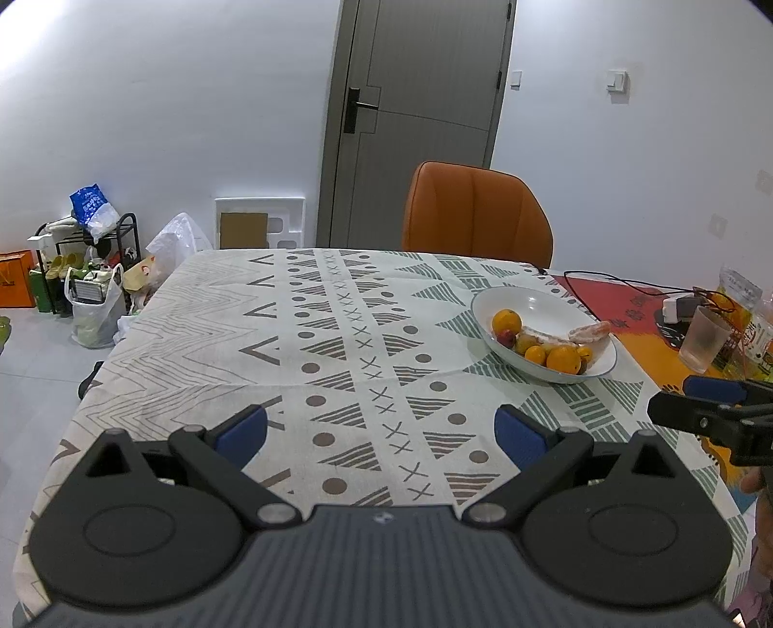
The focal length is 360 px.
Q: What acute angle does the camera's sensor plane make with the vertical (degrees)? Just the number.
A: 31
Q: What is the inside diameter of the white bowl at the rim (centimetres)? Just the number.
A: 19.1
